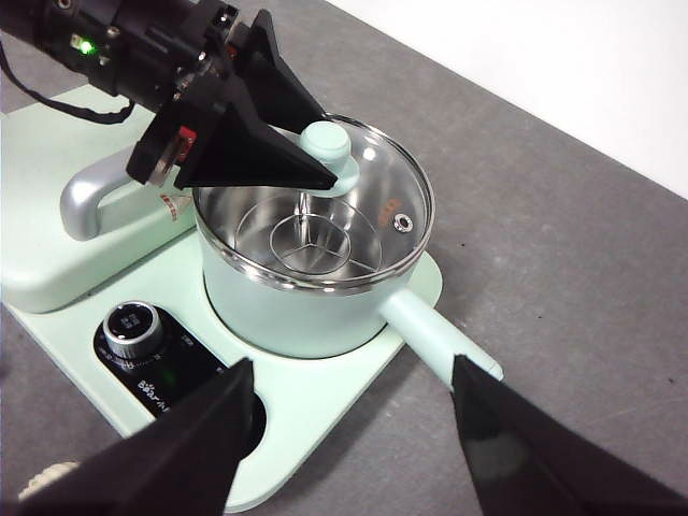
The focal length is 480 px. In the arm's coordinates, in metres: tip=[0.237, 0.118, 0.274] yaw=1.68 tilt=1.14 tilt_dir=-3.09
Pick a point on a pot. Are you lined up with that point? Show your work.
Pot: pixel (312, 242)
Spot straight below the gripper: below the image
Offset right in the image ≈ -0.011 m
Offset up in the image ≈ 0.182 m
Image right, in the arm's axes = (cos(yaw), sin(yaw)) = (cos(1.68), sin(1.68)) = (-0.109, 0.994)
Image up, in the arm's axes = (-sin(yaw), cos(yaw)) = (-0.994, -0.109)
Move = offset right * image right + offset up * image up = -0.011 * (-0.109, 0.994) + 0.182 * (-0.994, -0.109) = (-0.180, -0.031) m
New position = tip + move = (0.237, 0.118) + (-0.180, -0.031) = (0.057, 0.087) m
Length of the move = sqrt((-0.180)^2 + (-0.031)^2) = 0.183 m
Lined up (within 0.02 m)? 0.183 >= 0.02, so no
